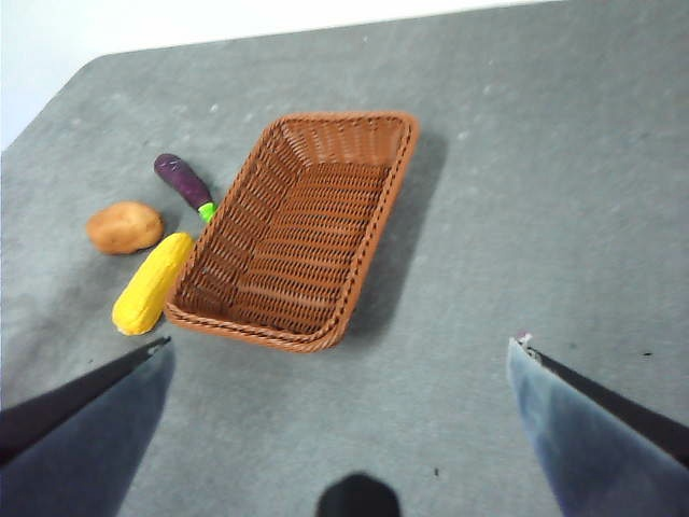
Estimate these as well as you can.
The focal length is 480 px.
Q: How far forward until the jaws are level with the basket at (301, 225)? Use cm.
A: Approximately 41.7 cm
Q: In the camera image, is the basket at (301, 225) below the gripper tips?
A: No
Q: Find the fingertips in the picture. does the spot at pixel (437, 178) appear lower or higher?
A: Higher
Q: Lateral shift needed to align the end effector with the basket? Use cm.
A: Left by 5.8 cm
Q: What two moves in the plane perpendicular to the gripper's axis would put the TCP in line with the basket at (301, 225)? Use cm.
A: Left by 5.8 cm and down by 9.2 cm
